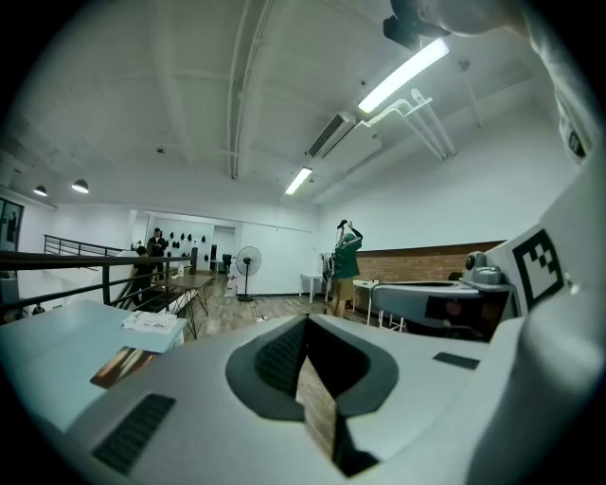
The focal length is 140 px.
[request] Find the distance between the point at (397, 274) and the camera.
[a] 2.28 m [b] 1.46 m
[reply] [a] 2.28 m
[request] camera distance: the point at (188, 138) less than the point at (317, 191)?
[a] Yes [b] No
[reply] [a] Yes
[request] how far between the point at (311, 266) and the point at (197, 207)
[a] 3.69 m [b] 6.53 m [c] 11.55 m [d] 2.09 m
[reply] [a] 3.69 m
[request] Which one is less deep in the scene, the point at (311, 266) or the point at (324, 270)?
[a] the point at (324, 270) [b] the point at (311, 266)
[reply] [a] the point at (324, 270)
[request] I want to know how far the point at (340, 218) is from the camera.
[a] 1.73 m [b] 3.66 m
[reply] [b] 3.66 m
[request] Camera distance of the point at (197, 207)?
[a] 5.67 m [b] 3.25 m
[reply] [b] 3.25 m
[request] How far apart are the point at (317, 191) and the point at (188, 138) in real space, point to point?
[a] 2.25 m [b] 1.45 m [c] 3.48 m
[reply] [c] 3.48 m
